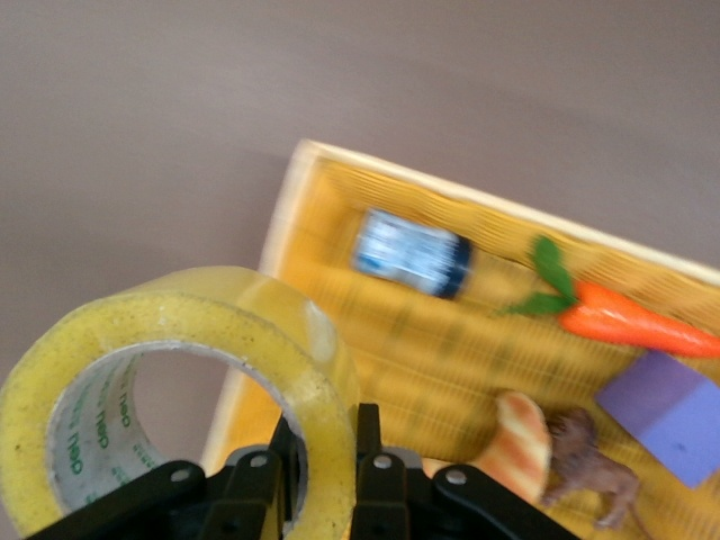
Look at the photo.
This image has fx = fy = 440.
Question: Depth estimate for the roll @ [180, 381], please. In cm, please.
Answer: Maybe 37.5 cm.

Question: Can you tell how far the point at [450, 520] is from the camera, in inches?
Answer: Looks like 4.1 in.

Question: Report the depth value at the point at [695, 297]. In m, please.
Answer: Roughly 0.299 m from the viewpoint.

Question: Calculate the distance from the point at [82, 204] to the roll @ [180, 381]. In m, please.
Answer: About 0.169 m apart.

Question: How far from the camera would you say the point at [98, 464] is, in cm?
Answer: Maybe 14.9 cm.

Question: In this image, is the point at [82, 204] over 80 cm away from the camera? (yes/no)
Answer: no

